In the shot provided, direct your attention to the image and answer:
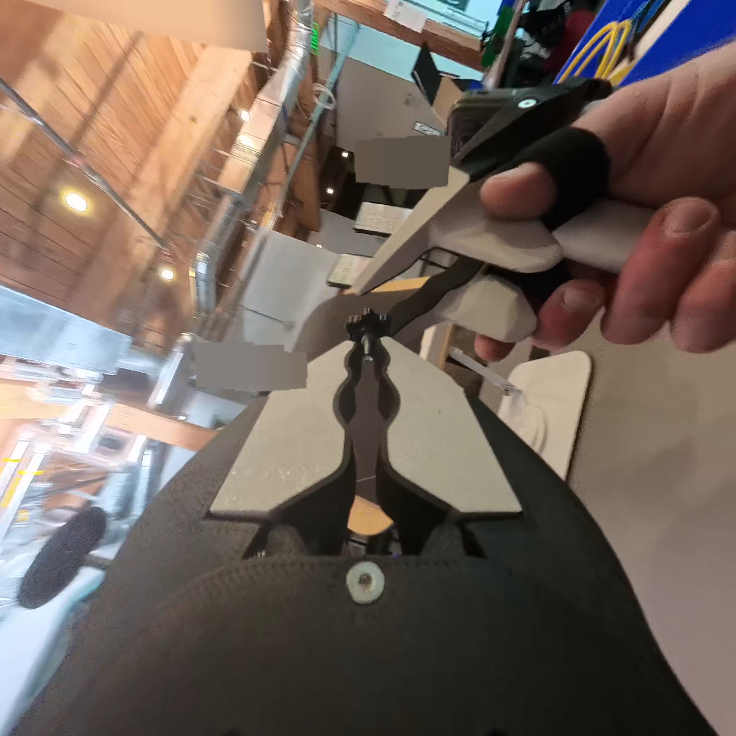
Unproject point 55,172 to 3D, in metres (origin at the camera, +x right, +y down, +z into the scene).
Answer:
(-2.262, -1.416, 2.234)

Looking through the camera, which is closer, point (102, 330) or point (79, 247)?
point (102, 330)

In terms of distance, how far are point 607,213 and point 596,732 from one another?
160 millimetres

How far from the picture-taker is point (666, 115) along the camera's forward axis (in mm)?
110

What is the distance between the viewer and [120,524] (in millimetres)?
2850

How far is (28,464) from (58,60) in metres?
2.509

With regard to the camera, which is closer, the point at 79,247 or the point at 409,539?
the point at 409,539

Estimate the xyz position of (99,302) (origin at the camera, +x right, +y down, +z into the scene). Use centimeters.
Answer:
(-231.9, -56.7, 266.3)

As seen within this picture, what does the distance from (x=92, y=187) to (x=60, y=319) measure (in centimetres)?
153.6

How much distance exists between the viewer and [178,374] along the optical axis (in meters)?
2.899

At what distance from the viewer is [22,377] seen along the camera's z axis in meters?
1.874

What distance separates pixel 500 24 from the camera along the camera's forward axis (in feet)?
7.742

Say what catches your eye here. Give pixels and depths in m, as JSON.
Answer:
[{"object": "small black knob", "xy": [365, 323], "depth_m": 0.143}]

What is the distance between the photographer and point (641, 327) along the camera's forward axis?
13.1cm

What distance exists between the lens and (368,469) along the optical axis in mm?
359

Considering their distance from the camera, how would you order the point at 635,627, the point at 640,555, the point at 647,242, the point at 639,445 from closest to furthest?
the point at 635,627
the point at 647,242
the point at 640,555
the point at 639,445

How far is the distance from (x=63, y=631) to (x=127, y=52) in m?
5.072

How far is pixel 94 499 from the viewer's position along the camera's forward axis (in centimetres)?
296.3
